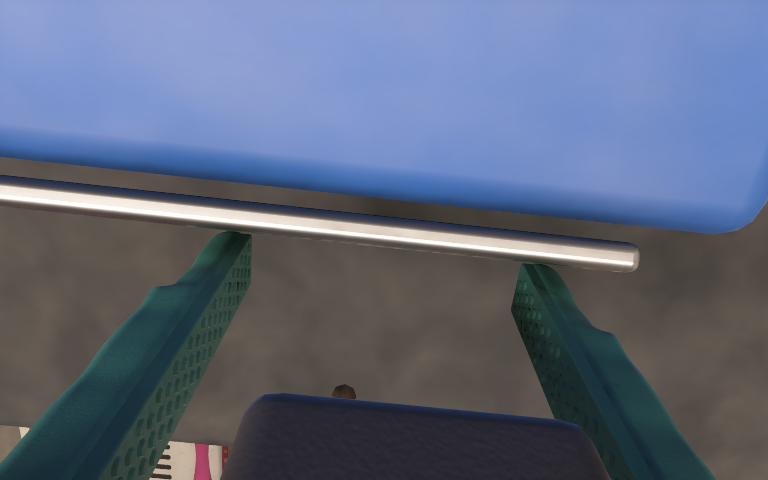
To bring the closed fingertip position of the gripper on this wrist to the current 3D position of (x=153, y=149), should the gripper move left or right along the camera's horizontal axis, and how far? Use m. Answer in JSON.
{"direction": "left", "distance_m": 0.055}

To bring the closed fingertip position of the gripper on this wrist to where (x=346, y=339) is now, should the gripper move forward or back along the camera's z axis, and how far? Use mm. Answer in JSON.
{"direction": "forward", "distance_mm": 113}

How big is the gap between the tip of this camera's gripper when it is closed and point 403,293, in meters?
0.103

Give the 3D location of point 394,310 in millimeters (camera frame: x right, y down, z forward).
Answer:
(5, 35, 274)

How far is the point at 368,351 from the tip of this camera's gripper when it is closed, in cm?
12.5

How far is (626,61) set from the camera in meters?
0.122

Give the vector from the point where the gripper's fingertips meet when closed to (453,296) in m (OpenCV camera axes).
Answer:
(0.034, 0.018, 0.102)

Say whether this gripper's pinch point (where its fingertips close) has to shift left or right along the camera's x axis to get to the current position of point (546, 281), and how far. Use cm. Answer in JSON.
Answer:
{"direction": "right", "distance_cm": 4.5}

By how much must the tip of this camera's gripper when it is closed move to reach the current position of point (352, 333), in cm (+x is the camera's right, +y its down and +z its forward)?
(-1.6, 3.7, 11.1)

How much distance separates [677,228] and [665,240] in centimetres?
12.7

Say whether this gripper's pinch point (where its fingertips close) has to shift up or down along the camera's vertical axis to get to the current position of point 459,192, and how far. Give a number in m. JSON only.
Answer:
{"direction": "up", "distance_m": 0.022}

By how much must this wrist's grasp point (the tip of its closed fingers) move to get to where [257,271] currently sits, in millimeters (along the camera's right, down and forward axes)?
(-61, 5, 98)

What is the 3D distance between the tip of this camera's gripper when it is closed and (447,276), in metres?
0.103

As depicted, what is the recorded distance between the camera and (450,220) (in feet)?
0.836

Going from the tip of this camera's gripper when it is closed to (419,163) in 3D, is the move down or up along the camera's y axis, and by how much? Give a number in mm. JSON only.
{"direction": "up", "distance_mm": 28}

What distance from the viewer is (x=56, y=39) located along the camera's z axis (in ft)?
0.399

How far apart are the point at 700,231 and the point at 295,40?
112 mm

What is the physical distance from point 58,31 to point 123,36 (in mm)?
14

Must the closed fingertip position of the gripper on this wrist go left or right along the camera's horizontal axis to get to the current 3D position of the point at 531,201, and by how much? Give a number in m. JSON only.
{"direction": "right", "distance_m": 0.036}

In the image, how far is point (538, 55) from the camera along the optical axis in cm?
12.1
